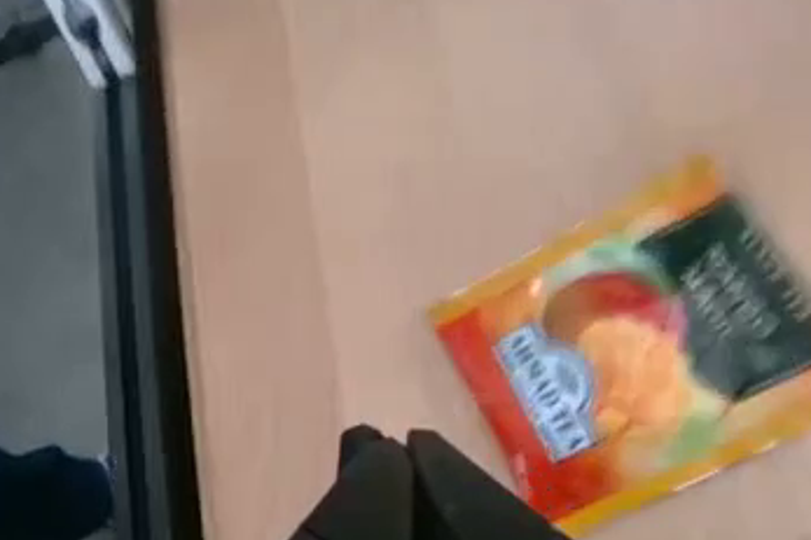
The true width of the sachet is 7.7cm.
